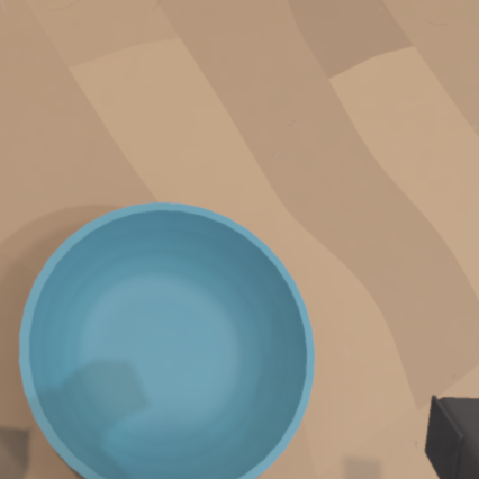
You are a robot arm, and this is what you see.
**Along the approach vector, what's the offset from the TCP to the bowl at (166, 352)? Round it. Write numbers in words.**
Eight centimetres.

**Along the approach vector, what's the offset from the TCP to pixel (166, 365)? Round it. Write numbers in words.**
Seven centimetres.

**Tell me if the bowl at (166, 352) is further right than the fingers.**
No.

**I need to center on pixel (166, 365). Shift left or right?**
Left.

